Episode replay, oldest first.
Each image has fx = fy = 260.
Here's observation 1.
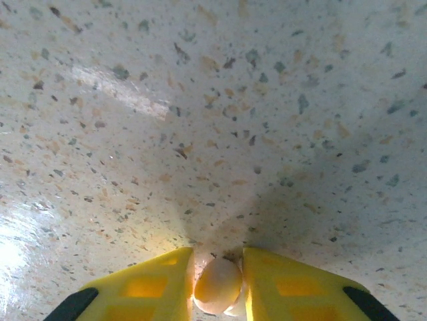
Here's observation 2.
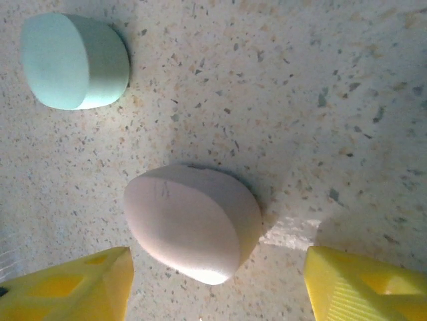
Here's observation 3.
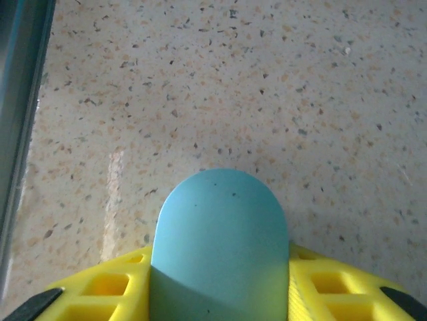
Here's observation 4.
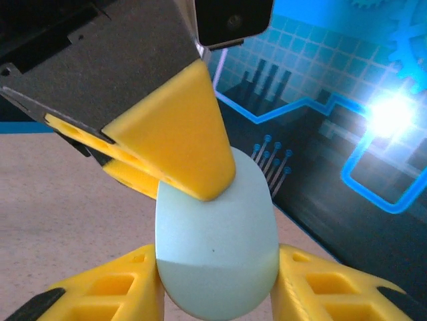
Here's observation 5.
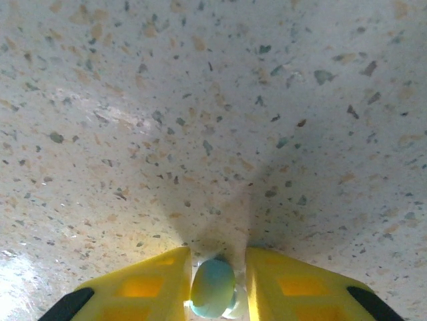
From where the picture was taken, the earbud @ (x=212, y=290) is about 8.3 cm away.
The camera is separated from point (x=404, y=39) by 5.4 cm.
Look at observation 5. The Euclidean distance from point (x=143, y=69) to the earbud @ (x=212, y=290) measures 6.8 cm.
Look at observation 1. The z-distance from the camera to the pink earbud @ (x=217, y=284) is 8.6 cm.
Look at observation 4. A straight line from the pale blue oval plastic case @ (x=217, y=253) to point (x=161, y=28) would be 6.7 cm long.
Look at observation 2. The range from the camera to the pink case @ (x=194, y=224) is 9.0 cm.
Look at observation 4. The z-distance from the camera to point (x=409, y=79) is 45.4 cm.
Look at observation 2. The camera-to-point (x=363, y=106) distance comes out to 7.5 cm.
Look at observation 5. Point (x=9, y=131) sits 7.2 cm from the camera.
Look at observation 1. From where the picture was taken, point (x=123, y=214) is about 8.8 cm away.
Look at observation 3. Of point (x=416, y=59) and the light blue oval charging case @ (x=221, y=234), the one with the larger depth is point (x=416, y=59).
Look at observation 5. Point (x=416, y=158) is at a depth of 6.8 cm.
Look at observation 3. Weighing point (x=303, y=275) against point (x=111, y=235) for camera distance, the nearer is point (x=303, y=275).
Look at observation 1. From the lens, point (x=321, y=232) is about 8.0 cm away.
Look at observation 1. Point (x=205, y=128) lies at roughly 6.5 cm from the camera.
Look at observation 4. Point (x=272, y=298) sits 8.6 cm from the camera.
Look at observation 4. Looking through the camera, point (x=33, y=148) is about 55.7 cm away.
